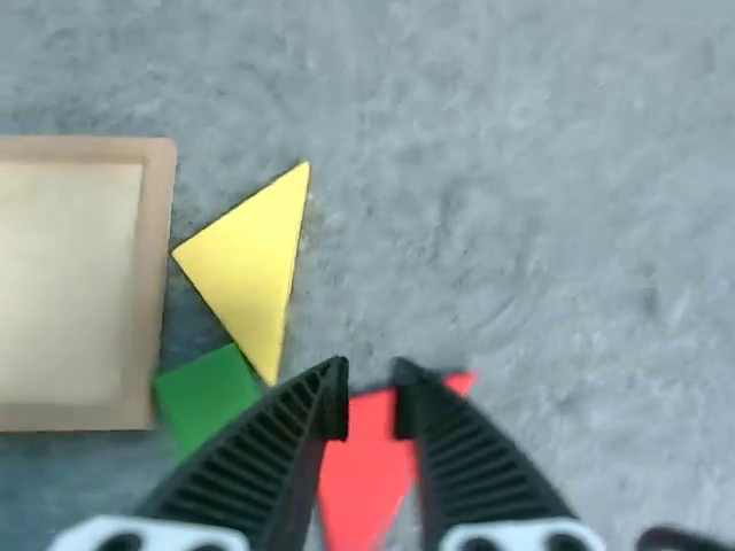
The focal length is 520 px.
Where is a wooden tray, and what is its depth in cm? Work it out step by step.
Pixel: (85, 201)
Endpoints: (87, 137), (87, 428)
Size in the image = 428 - 137 = 291 px
Real size: about 12.2 cm
Depth = focal length * real size / size in the image = 520 * 12.2 / 291 = 21.8 cm
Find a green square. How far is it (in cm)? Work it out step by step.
Pixel: (204, 393)
Endpoints: (167, 418), (253, 380)
Size in the image = sqrt((253 - 167)^2 + (418 - 380)^2) = 94 px
Real size: about 3.3 cm
Depth = focal length * real size / size in the image = 520 * 3.3 / 94 = 18.3 cm
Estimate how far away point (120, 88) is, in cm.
23.6
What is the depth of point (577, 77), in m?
0.250
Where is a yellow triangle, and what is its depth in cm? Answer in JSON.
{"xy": [238, 261], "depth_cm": 20.7}
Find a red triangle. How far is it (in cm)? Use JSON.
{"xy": [369, 471], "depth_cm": 19.5}
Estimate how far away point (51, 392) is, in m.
0.198
